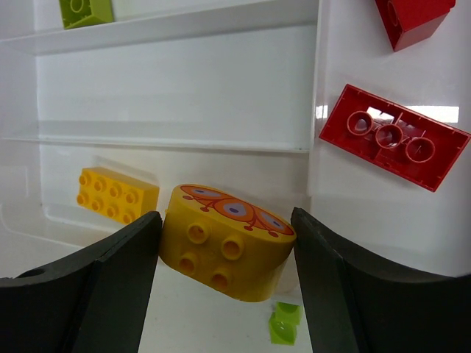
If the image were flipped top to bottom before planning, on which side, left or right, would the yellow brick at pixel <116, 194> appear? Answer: left
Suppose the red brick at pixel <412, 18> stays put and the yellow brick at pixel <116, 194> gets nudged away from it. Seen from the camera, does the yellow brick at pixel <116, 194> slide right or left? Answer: left
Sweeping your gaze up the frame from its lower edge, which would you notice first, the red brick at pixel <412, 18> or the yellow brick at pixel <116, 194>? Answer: the yellow brick
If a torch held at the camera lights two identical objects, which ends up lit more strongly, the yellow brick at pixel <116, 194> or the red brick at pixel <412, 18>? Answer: the red brick
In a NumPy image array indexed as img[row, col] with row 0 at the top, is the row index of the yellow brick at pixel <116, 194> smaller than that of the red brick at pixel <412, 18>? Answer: no
